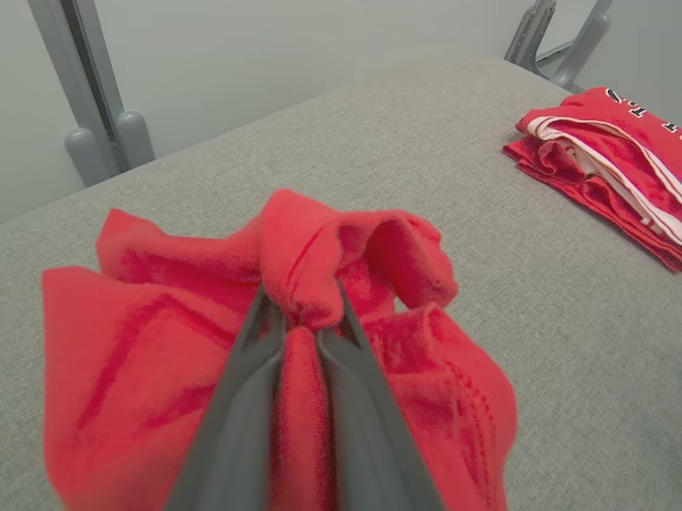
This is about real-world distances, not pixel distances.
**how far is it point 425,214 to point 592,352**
about 13.9 centimeters

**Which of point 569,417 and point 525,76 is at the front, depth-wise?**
point 569,417

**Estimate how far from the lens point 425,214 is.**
about 30.9 centimeters

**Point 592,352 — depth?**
about 26.0 centimeters

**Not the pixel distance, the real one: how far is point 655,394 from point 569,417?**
about 6.7 centimeters

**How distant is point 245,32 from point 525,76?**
about 37.7 centimeters

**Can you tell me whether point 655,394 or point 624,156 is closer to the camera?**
point 655,394

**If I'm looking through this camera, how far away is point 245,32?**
about 57.0 centimeters

